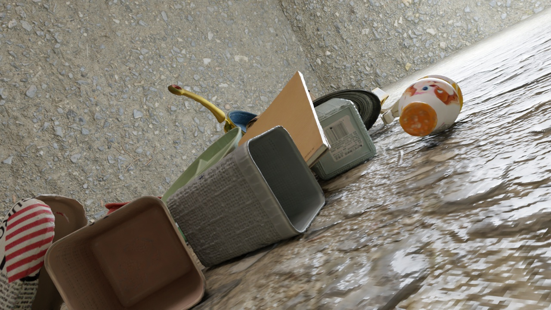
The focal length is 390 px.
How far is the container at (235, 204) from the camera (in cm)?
38.0
